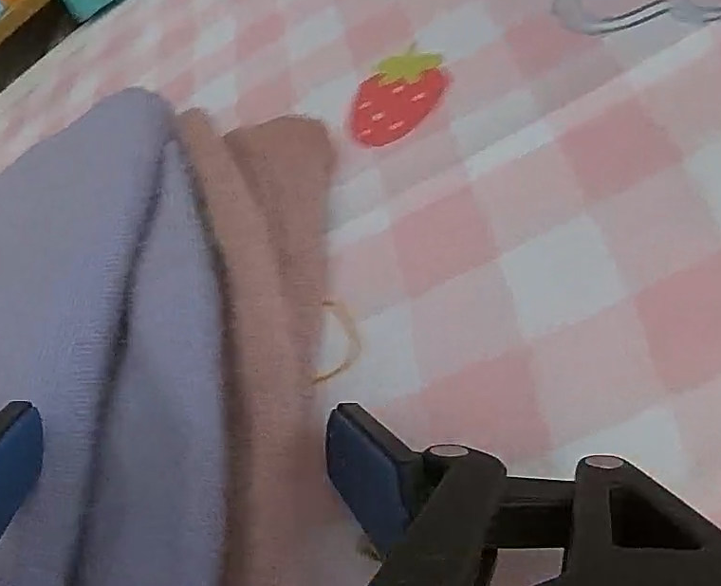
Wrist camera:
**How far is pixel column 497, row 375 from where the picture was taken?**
160 millimeters.

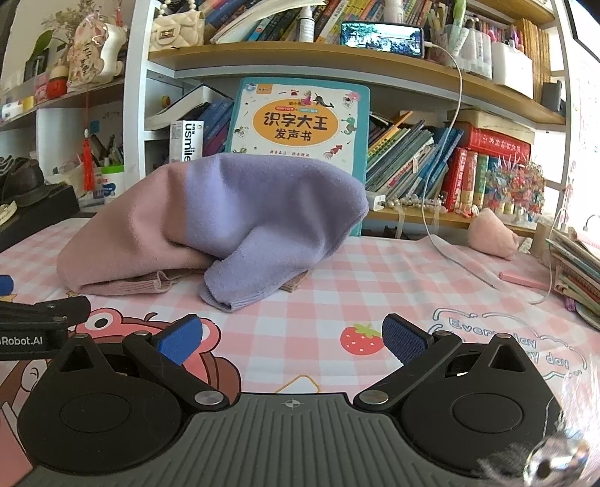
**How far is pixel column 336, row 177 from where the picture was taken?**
272 millimeters.

